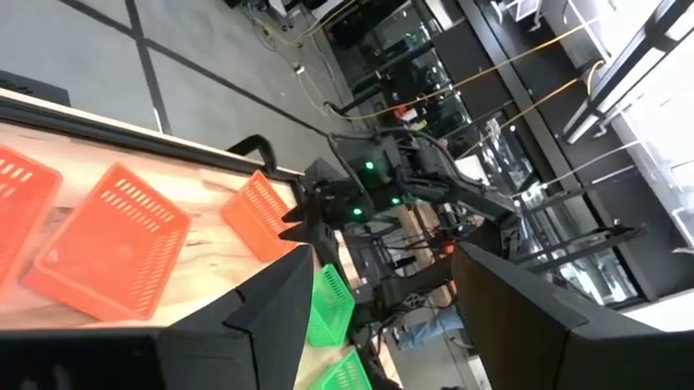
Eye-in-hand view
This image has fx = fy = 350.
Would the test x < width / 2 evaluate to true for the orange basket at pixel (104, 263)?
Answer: Yes.
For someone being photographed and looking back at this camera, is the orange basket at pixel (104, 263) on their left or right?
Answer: Right.
